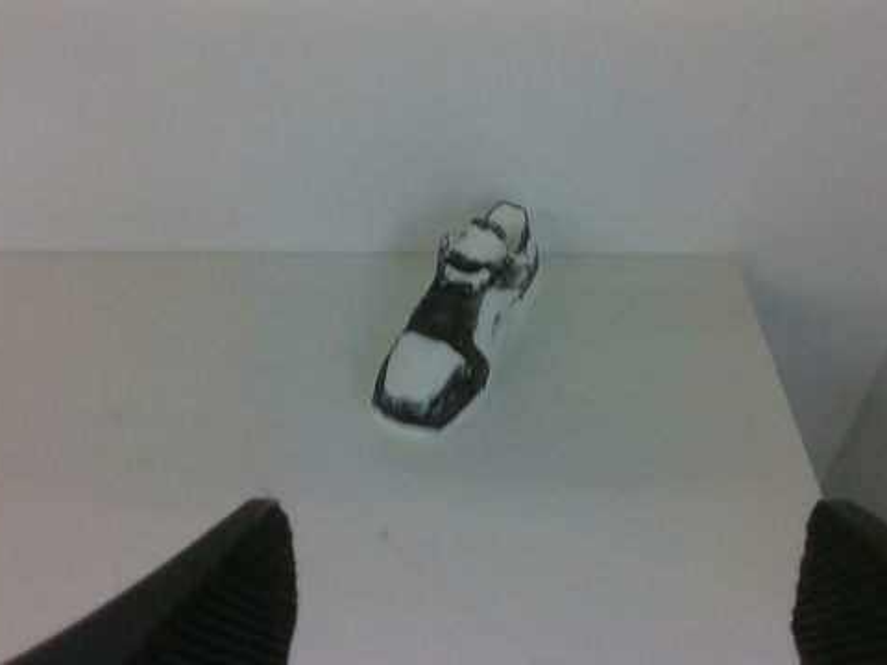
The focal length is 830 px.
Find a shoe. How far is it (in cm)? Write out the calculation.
Position in the image: (435, 372)
Edge pixels: (421, 300), (499, 337)
Apparent size = √((499 - 421)² + (337 - 300)²) = 86 px
Physical size ≈ 5.0 cm
Distance = focal length · physical size / apparent size = 830 · 5.0 / 86 = 48.3 cm
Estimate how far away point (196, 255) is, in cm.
58.3
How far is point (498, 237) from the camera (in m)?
0.478
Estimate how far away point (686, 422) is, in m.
0.490
